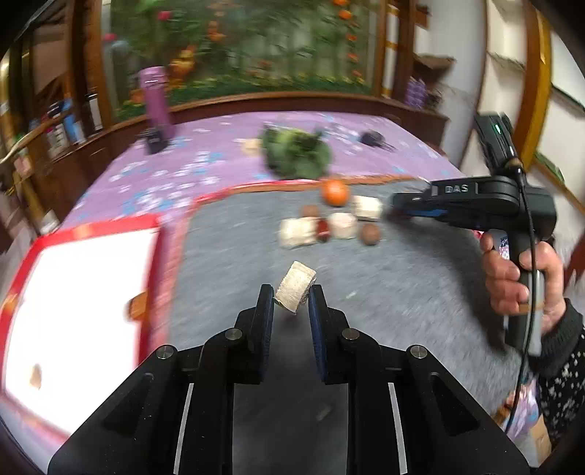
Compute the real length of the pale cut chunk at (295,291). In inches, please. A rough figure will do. That's around 1in.
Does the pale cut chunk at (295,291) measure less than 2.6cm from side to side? Yes.
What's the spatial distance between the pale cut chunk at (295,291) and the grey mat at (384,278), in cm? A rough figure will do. 13cm or so.
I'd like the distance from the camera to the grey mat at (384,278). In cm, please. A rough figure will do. It's 21cm away.
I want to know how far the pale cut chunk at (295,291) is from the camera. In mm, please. Approximately 113mm.
